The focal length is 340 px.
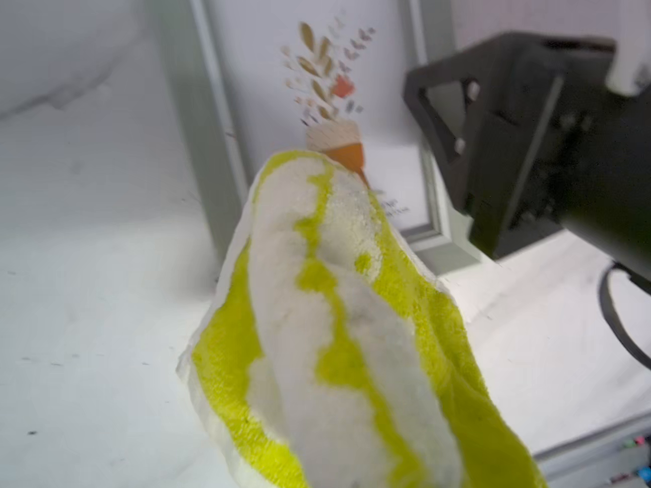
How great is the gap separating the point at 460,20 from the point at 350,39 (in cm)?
6.9

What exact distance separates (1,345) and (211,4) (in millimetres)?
188

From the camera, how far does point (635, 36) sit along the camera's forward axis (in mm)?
198

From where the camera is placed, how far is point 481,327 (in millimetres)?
224

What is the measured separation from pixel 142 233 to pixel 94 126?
5.2 centimetres

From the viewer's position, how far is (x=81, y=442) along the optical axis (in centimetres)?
21.0

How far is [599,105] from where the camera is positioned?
89 mm

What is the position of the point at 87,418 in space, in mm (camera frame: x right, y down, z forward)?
(-122, 86, 208)

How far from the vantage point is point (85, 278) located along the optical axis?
195 millimetres

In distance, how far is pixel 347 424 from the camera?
0.06 m

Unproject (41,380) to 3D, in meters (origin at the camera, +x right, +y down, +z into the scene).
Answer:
(-0.141, 0.065, 0.202)

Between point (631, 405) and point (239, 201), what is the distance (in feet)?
1.15

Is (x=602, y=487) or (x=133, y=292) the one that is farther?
(x=602, y=487)

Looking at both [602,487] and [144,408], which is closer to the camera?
[144,408]

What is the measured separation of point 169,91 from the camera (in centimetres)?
18.3

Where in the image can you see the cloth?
[347,350]

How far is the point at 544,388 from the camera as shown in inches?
9.43

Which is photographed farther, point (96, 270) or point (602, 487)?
point (602, 487)
